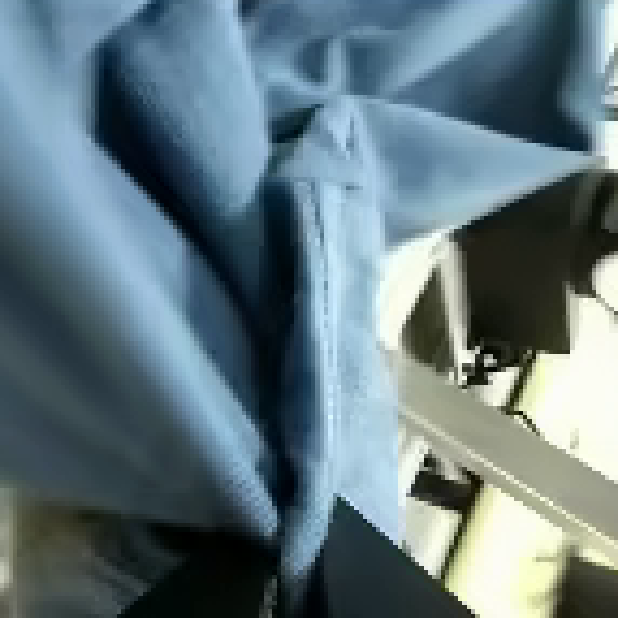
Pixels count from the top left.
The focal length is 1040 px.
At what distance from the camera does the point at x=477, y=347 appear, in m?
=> roughly 0.743 m
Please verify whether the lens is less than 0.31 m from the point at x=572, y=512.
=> no
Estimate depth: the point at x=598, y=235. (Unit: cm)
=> roughly 63.5 cm
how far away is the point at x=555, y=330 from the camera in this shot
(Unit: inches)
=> roughly 27.5 in
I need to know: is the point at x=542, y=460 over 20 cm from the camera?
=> yes
